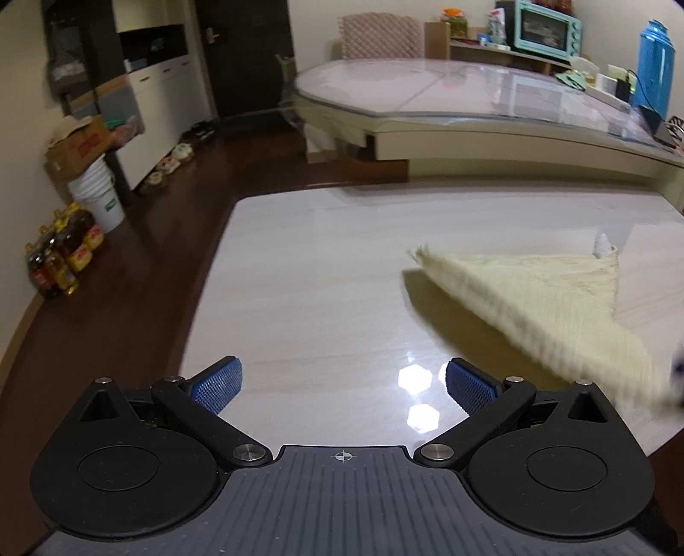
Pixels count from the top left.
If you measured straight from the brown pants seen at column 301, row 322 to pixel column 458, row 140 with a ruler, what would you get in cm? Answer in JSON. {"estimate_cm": null}
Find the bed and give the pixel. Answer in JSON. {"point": null}
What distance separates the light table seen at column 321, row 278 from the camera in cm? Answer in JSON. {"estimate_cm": 28.6}
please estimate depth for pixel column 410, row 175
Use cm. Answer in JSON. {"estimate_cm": 41.7}
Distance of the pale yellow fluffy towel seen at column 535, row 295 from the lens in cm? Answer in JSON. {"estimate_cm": 21.9}
